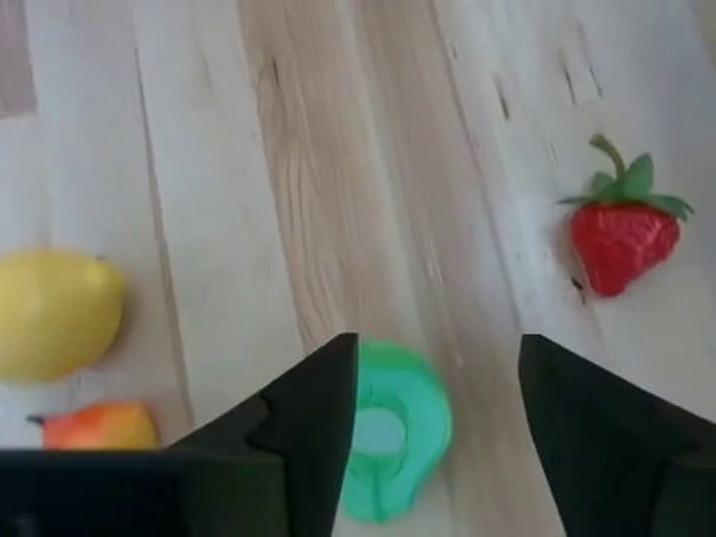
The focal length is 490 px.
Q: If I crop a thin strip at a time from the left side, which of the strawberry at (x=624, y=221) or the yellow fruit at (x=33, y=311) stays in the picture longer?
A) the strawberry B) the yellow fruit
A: A
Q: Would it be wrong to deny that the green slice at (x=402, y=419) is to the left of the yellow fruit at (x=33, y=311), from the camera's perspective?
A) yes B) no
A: B
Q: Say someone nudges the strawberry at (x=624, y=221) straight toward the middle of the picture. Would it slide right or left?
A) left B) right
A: A
